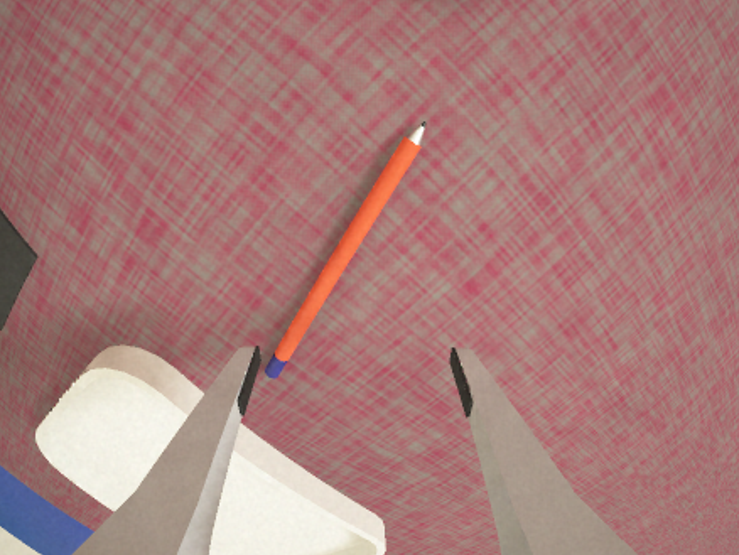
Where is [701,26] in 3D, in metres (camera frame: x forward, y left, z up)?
(0.115, -0.156, 0.116)

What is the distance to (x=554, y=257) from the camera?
16.4 centimetres

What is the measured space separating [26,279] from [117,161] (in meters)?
0.096

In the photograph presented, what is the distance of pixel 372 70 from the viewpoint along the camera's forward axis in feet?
0.425

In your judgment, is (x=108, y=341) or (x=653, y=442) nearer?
(x=108, y=341)

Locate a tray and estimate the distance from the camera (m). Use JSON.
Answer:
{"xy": [250, 510], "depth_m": 0.238}

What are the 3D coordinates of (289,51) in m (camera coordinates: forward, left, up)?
(0.125, 0.028, 0.080)

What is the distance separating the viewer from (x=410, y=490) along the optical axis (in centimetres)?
23.3

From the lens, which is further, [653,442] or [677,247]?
[653,442]

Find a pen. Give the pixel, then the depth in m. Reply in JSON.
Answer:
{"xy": [346, 248], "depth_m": 0.152}

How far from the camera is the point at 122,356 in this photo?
17.0 cm

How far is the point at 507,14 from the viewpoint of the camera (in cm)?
12.0

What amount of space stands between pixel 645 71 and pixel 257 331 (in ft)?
0.684

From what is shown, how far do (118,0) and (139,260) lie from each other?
0.113 meters

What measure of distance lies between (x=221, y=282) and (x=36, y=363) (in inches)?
6.05

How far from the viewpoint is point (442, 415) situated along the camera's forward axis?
0.203 metres

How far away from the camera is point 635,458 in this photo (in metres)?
0.242

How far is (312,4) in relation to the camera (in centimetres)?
11.8

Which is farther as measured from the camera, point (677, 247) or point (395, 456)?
point (395, 456)
